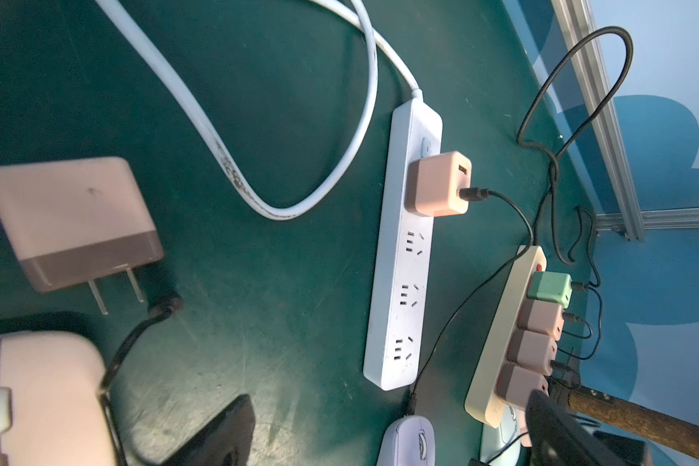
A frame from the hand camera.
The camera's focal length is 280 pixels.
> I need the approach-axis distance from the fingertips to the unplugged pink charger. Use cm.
3.8 centimetres
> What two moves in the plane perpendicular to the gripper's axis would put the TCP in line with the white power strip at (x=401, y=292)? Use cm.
Right: 1.0 centimetres, down: 5.1 centimetres
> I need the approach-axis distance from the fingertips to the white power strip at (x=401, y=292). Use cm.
12.3 centimetres
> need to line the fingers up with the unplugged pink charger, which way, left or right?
Left
